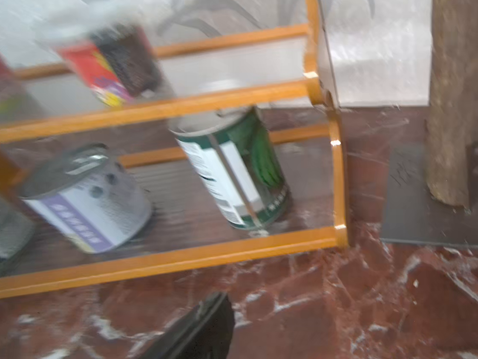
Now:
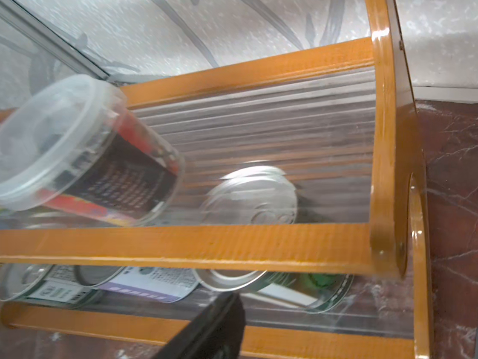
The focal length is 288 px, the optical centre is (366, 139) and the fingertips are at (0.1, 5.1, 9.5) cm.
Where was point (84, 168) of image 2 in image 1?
[107, 39]
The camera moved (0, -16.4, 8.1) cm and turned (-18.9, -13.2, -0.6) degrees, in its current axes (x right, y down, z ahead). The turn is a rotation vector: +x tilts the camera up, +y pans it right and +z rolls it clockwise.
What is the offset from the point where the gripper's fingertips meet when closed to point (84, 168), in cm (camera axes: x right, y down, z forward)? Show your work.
In image 1: (107, 39)
Lens distortion: small
With the camera's turn undone = (107, 39) rotated by (18.9, 13.2, 0.6) degrees = (178, -58)
Parallax in y = -58 - 168 = -226 px
Pixels from centre = -58 - 139 = -197 px
Depth = (focal length × move down - pixels from centre × move ahead) / parallax = (288 × (-16.4) - (-197) × 8.1) / (-226) = (-4723.2 - (-1595.7)) / (-226) = -3127.5 / (-226) = 13.8 cm
Right of the camera = (x - centre x) × depth / focal length = (84 - 366) × 13.8 / 288 = -13.5 cm
Down from the camera = (y - centre y) × depth / focal length = (168 - 139) × 13.8 / 288 = 1.4 cm
Offset = (right, down, depth) - fingertips = (-13.5, 1.4, 13.8) - (0.1, 5.1, 9.5) = (-13.6, -3.7, 4.3) cm
Would the fingertips close on that exact spot? no
